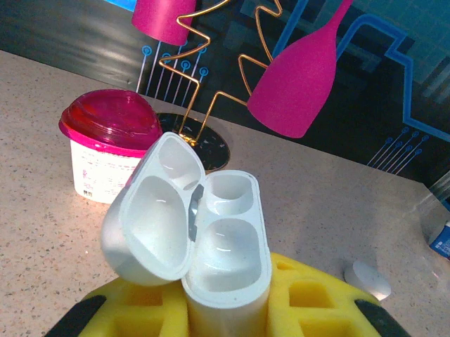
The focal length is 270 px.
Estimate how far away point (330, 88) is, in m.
0.309
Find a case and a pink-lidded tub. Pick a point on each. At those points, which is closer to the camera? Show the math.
Case: pixel (228, 260), depth ~ 7.1 cm
Pink-lidded tub: pixel (105, 151), depth ~ 25.3 cm
Comparison: 7.1 < 25.3
Closer: case
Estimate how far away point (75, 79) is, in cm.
49.1
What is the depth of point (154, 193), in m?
0.070
